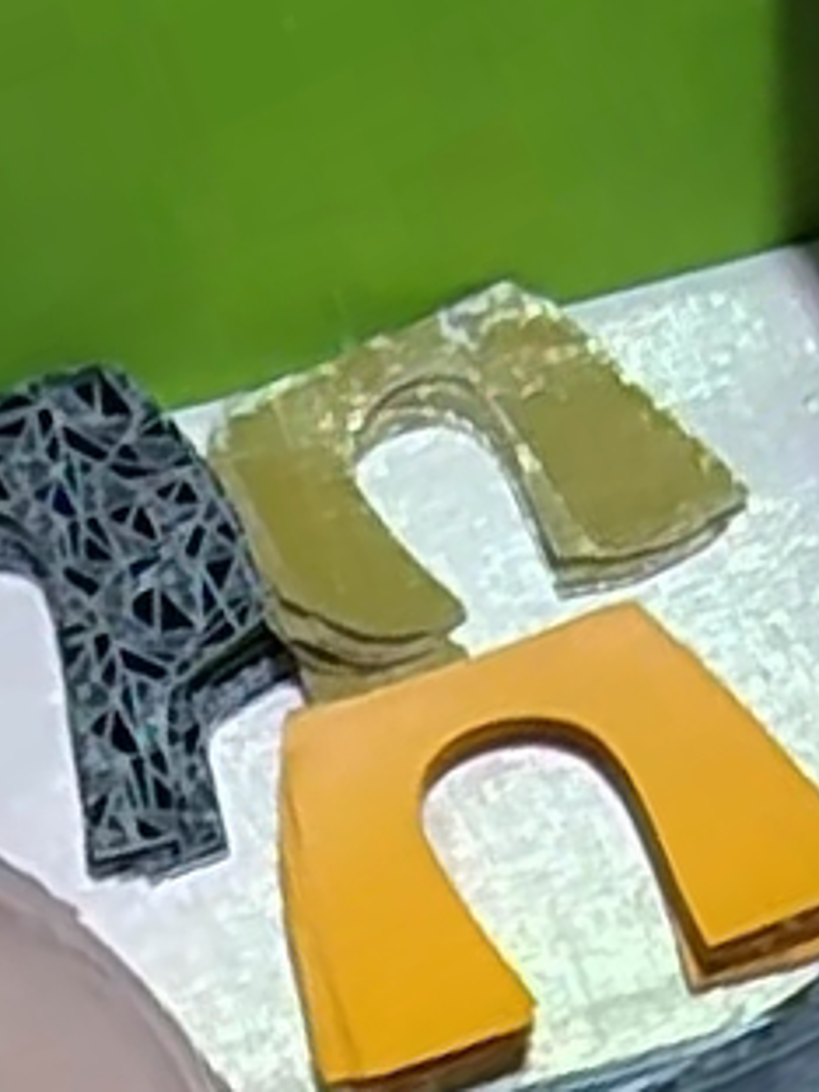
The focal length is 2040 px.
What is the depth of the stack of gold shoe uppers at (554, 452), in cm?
70.2
